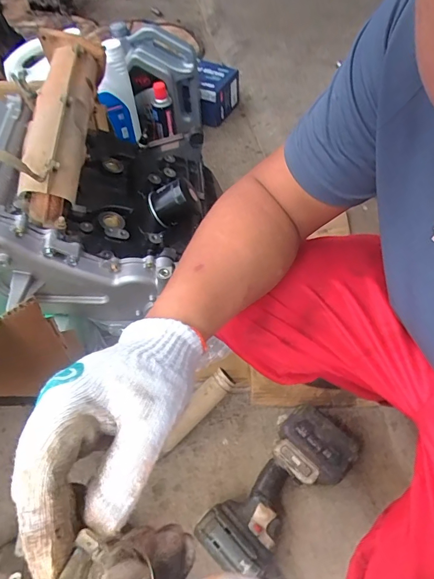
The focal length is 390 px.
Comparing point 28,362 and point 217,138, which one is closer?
point 28,362

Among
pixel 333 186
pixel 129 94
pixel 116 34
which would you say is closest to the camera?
pixel 333 186

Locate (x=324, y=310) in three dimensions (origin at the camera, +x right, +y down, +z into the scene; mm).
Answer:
(115, 22, 425)

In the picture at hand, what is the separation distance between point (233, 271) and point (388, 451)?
54.7 centimetres

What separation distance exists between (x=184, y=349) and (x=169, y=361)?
0.021m

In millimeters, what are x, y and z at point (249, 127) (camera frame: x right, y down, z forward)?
(103, -517, 1257)

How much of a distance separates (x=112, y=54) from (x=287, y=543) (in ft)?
3.646

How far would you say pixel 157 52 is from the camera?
1.081 meters

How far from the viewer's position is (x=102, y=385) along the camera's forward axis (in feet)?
0.738

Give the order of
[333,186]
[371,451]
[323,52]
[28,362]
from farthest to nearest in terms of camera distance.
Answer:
1. [323,52]
2. [371,451]
3. [28,362]
4. [333,186]

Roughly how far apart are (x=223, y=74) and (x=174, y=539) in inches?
51.10

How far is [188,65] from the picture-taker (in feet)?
3.533

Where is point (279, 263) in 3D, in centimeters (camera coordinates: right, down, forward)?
(6.1, -2.6, 38.3)

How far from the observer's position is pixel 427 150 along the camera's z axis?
10.68 inches

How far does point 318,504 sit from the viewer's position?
2.156ft

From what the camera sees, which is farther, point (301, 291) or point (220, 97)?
point (220, 97)

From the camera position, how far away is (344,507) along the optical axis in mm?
654

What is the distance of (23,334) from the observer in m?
0.539

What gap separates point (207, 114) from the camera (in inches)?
48.38

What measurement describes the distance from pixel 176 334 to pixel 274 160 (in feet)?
0.678

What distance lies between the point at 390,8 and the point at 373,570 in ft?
1.505

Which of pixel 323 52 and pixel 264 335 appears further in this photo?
pixel 323 52

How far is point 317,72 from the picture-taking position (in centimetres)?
130.7
